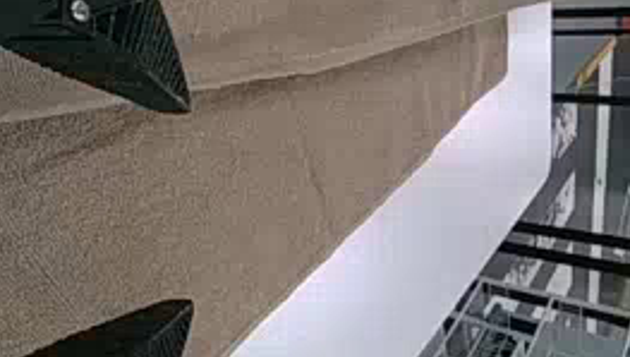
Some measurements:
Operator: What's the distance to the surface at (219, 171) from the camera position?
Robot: 1.1 feet
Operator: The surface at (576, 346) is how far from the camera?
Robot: 6.5 feet
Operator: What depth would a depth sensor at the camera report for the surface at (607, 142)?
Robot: 18.5 feet
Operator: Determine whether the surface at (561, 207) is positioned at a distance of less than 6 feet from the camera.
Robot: Nope
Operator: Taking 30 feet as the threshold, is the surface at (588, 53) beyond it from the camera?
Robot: Nope
